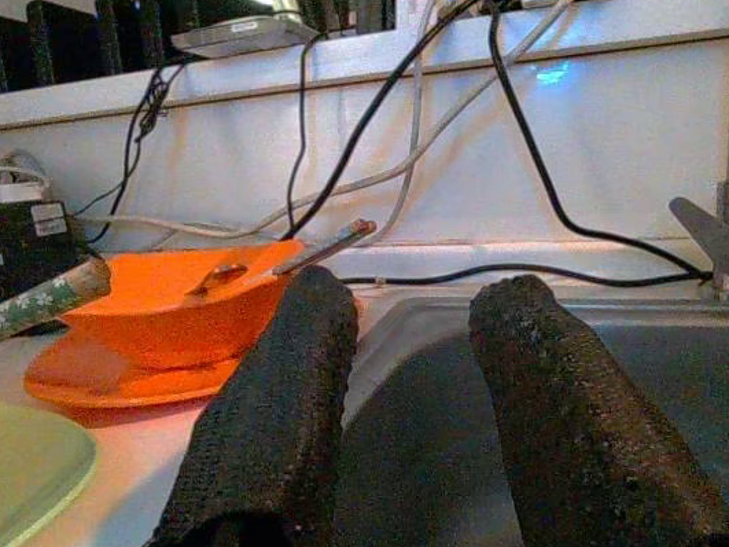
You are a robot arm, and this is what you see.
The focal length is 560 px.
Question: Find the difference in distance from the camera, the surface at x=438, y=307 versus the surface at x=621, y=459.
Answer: 39.2 centimeters

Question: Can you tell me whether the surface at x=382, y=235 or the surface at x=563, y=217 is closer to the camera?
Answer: the surface at x=563, y=217

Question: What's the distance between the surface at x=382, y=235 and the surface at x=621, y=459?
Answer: 47.5 centimeters

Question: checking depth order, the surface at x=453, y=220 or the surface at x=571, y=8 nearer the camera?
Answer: the surface at x=571, y=8

